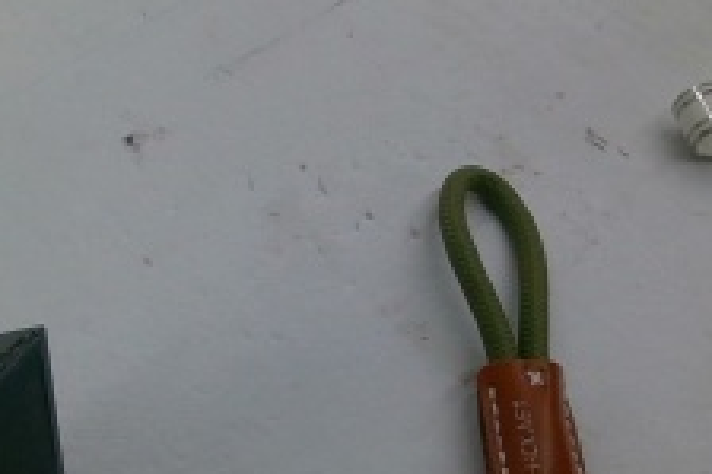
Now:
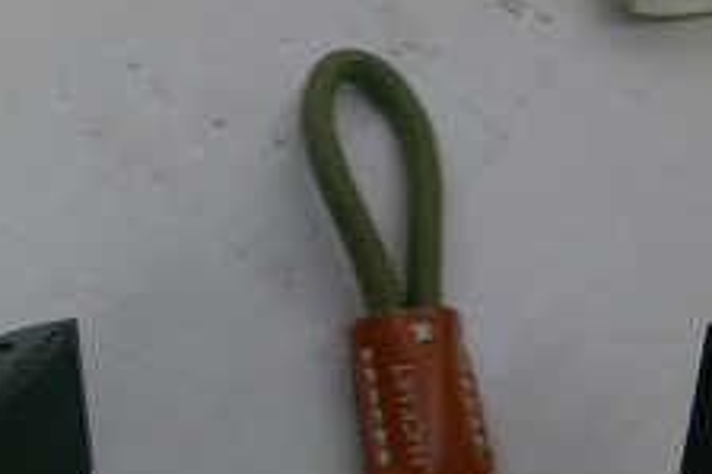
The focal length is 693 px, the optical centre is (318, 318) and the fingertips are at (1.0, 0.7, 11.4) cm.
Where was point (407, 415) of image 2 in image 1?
[524, 440]
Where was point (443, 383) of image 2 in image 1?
[551, 419]
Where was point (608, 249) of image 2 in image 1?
[680, 334]
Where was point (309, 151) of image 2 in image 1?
[444, 238]
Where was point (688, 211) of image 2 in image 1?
out of view
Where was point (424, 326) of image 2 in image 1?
[536, 374]
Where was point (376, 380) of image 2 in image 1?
[498, 413]
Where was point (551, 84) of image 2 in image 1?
[630, 203]
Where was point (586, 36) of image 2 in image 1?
[658, 169]
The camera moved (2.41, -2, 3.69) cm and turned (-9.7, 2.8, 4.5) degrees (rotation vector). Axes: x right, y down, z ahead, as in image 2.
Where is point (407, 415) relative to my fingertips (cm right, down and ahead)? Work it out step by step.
Match in image 1: (524, 440)
Lens distortion: small
Corrected for the turn = (524, 440) rotated by (9.7, -2.8, -4.5) degrees = (489, 306)
Parallax in y = 306 - 415 = -109 px
Pixels from centre = 306 - 318 = -12 px
Depth = (focal length × move down - pixels from centre × move ahead) / parallax = (693 × (-2) - (-12) × 3.69) / (-109) = (-1386 - (-44.28)) / (-109) = -1341.72 / (-109) = 12.3 cm
Right of the camera = (x - centre x) × depth / focal length = (407 - 318) × 12.3 / 693 = 1.6 cm
Down from the camera = (y - centre y) × depth / focal length = (415 - 318) × 12.3 / 693 = 1.7 cm
Offset = (right, down, depth) - fingertips = (1.6, 1.7, 12.3) - (1.0, 0.7, 11.4) = (0.6, 1.0, 0.9) cm
Between the fingers? maybe
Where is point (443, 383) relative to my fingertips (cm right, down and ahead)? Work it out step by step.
Match in image 1: (551, 419)
Lens distortion: small
Corrected for the turn = (551, 419) rotated by (9.7, -2.8, -4.5) degrees = (515, 284)
Parallax in y = 284 - 383 = -99 px
Pixels from centre = 284 - 318 = -34 px
Depth = (focal length × move down - pixels from centre × move ahead) / parallax = (693 × (-2) - (-34) × 3.69) / (-99) = (-1386 - (-125.46)) / (-99) = -1260.54 / (-99) = 12.7 cm
Right of the camera = (x - centre x) × depth / focal length = (443 - 318) × 12.7 / 693 = 2.3 cm
Down from the camera = (y - centre y) × depth / focal length = (383 - 318) × 12.7 / 693 = 1.2 cm
Offset = (right, down, depth) - fingertips = (2.3, 1.2, 12.7) - (1.0, 0.7, 11.4) = (1.3, 0.5, 1.3) cm
Between the fingers? maybe
